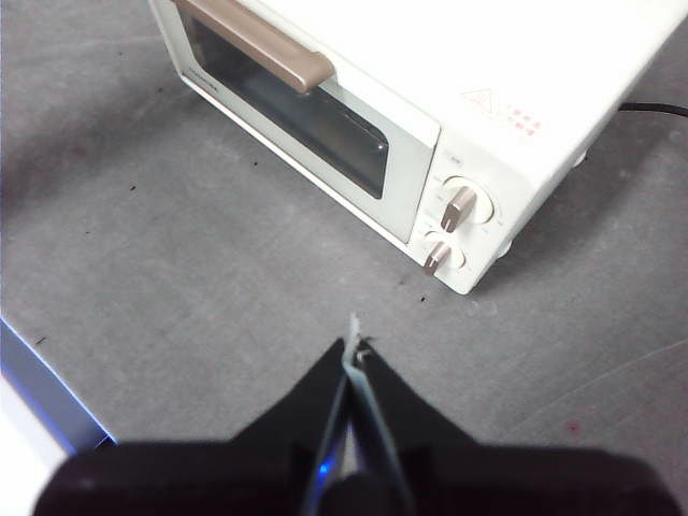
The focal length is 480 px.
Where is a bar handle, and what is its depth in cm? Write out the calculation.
Location: (285, 58)
Opposite edges: (243, 52), (264, 21)
Apparent size = sqrt((264 - 243)**2 + (52 - 21)**2) = 37 px
Real size ~ 2.4 cm
Depth = focal length * real size / apparent size = 480 * 2.4 / 37 = 31.1 cm
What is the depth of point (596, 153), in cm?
51.0
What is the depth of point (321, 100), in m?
0.345
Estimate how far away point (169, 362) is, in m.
0.406
